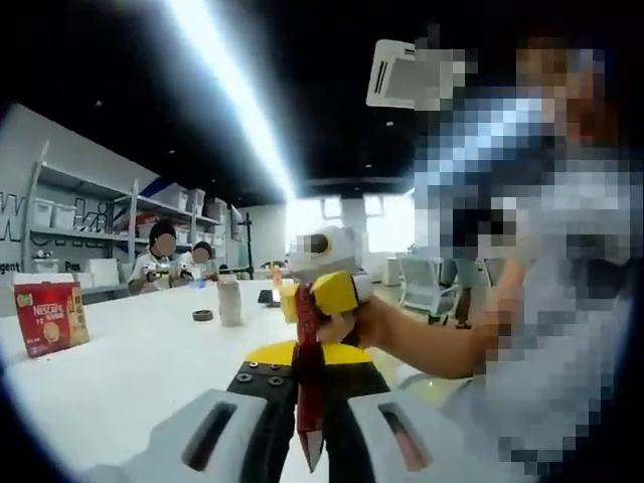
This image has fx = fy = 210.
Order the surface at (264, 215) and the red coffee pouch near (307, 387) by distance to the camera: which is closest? the red coffee pouch near (307, 387)
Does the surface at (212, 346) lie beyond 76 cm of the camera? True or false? false
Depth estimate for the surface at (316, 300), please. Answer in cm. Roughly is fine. 12 cm
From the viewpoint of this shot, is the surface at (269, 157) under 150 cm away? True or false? false
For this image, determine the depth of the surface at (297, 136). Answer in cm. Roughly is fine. 270 cm
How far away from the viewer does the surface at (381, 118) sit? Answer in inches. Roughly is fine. 90 in
